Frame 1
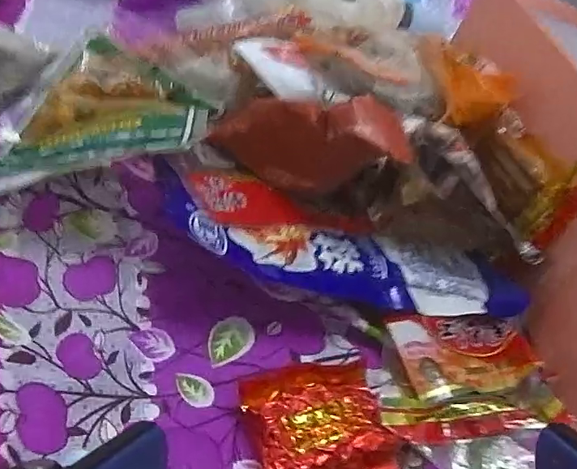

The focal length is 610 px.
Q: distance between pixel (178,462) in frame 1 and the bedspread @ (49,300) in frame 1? 83 millimetres
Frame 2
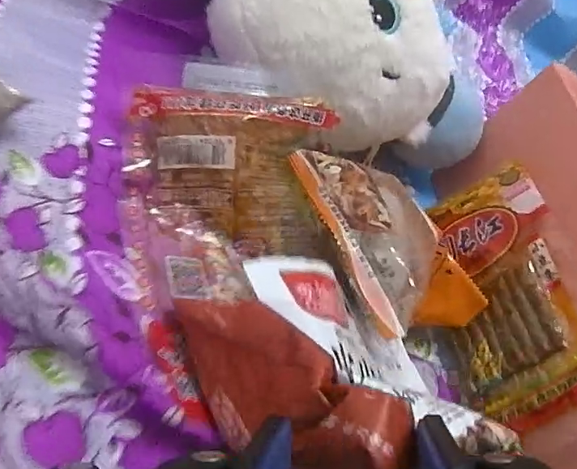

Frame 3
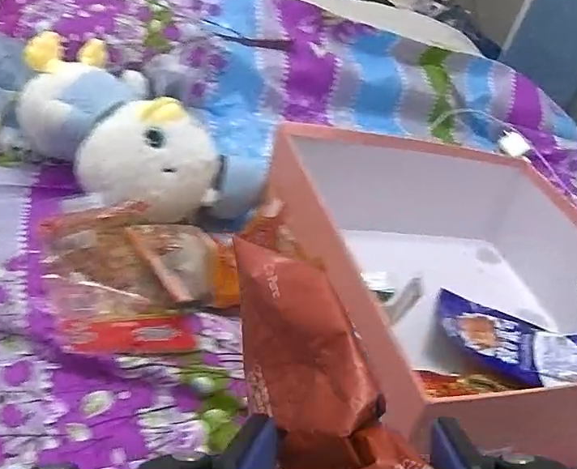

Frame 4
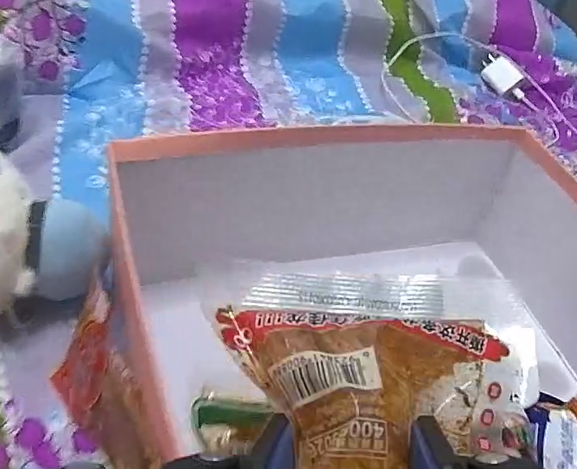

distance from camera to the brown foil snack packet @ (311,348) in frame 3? 154 millimetres
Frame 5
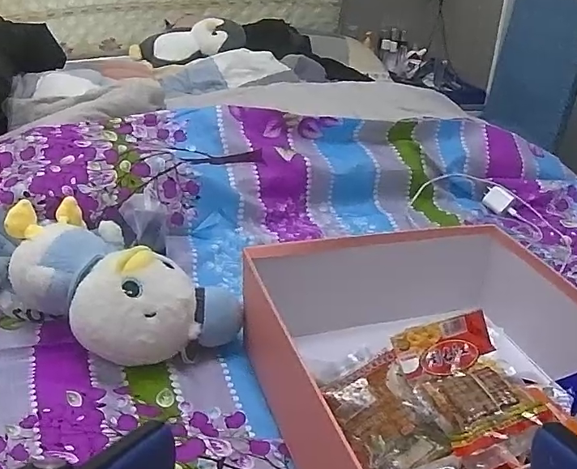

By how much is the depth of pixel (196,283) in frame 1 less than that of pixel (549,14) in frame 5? 1532 millimetres
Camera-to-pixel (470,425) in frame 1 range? 235 millimetres
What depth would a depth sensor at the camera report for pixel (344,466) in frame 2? 140 millimetres
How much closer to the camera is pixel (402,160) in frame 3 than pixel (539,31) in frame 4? 153 millimetres
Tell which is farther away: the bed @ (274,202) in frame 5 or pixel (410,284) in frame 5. The bed @ (274,202) in frame 5
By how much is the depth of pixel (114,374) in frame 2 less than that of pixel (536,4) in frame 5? 1637 millimetres
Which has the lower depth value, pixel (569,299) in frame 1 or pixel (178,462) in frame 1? Pixel (178,462) in frame 1
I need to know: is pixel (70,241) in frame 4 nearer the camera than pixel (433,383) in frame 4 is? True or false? False
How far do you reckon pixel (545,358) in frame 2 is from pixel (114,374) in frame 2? 199 millimetres
